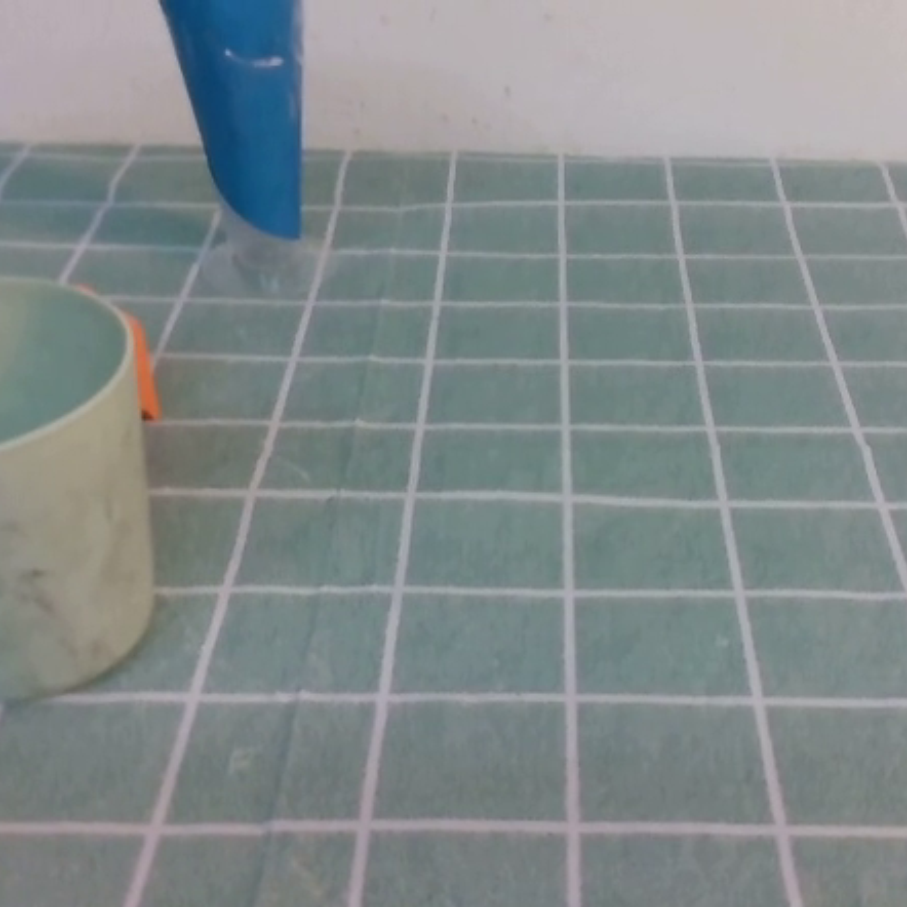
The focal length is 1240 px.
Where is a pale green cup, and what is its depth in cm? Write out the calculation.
Position in the image: (25, 579)
Edge pixels: (24, 280), (24, 696)
Size in the image = 696 - 280 = 416 px
True size ≈ 10.5 cm
Depth = focal length × true size / size in the image = 1240 × 10.5 / 416 = 31.3 cm
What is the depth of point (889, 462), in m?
0.403
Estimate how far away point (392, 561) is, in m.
0.361
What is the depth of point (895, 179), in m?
0.561
